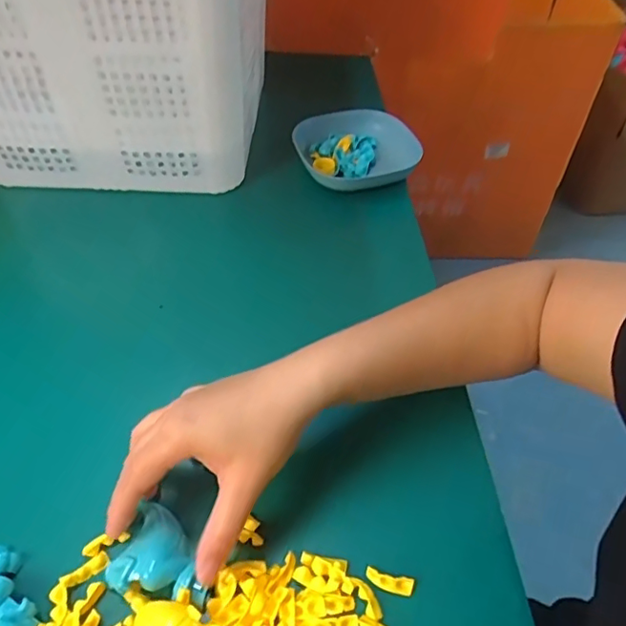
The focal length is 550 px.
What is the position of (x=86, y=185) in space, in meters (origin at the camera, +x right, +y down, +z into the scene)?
(-0.260, -0.146, 0.626)

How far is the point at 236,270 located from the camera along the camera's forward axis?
717mm

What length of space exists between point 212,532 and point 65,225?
0.483 metres

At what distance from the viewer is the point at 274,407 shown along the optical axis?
33.2 centimetres

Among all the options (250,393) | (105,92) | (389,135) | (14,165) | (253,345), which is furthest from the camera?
(253,345)

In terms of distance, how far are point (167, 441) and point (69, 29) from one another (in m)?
0.395

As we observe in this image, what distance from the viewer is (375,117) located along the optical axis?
0.690m

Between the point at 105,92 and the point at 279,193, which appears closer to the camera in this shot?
the point at 105,92

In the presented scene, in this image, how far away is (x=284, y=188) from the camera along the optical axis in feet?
2.124

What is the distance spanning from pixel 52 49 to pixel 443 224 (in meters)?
1.182

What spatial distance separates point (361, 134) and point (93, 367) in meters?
0.492

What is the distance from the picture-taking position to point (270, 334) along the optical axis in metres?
0.793

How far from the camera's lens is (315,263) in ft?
2.263

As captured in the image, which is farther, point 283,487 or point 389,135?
point 389,135

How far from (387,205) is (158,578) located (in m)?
0.439

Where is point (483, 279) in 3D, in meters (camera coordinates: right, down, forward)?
(0.129, -0.026, 0.412)

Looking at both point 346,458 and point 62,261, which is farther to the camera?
point 62,261

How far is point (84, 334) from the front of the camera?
0.758m

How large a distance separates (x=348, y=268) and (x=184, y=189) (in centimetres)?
21.9

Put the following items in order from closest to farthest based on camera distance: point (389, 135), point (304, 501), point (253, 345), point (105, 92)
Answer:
1. point (304, 501)
2. point (105, 92)
3. point (389, 135)
4. point (253, 345)

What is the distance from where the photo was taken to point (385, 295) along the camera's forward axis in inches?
28.23

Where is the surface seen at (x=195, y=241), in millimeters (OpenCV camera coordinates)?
(-148, -90, 687)

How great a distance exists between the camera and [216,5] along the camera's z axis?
1.623ft
